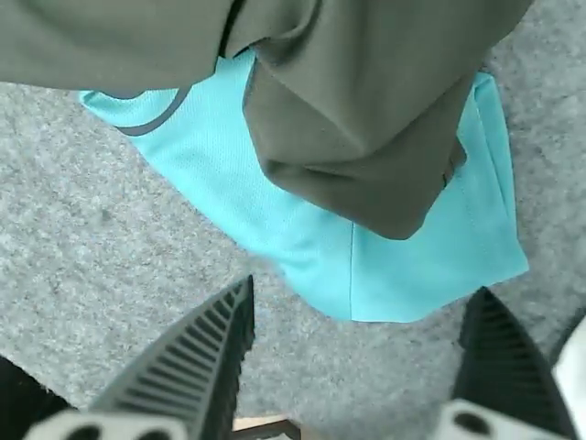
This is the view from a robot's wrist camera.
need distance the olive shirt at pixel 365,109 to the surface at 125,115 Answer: ~10.2 centimetres
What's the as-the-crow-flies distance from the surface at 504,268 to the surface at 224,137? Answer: ~15.6 centimetres
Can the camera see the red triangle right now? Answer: no
